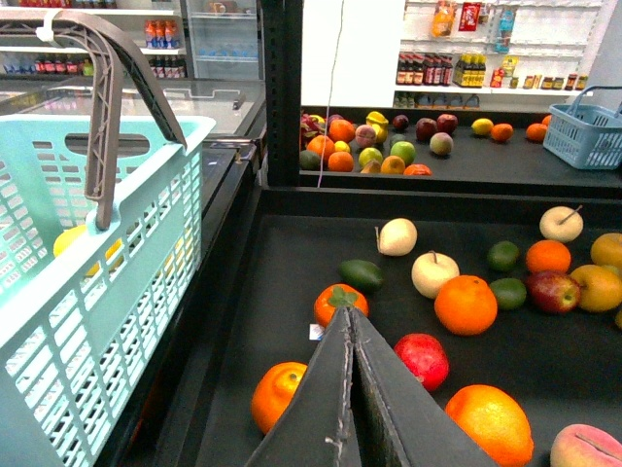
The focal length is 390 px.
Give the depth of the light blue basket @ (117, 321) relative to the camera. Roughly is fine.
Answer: 30 centimeters
